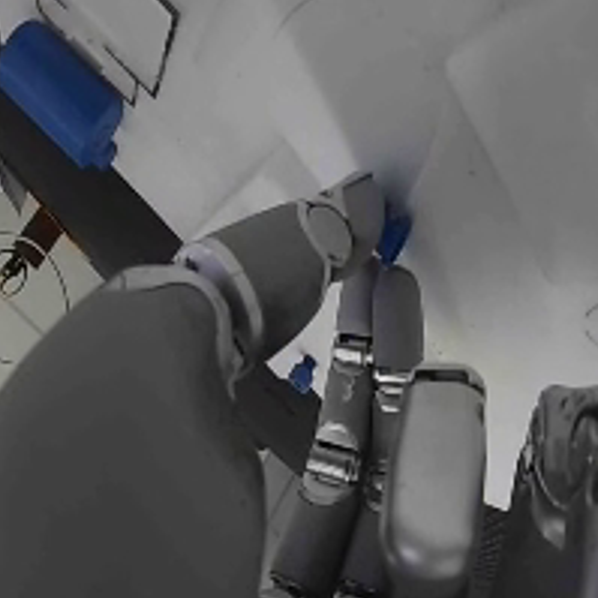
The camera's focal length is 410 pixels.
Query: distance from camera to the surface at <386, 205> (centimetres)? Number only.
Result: 12.2
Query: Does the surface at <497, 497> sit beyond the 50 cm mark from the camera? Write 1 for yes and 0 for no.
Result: 0
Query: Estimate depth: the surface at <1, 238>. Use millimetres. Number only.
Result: 1186
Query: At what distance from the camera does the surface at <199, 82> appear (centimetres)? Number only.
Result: 13.6
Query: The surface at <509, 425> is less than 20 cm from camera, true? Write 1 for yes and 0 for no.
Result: 1
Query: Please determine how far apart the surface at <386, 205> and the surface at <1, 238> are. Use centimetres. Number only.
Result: 150.5
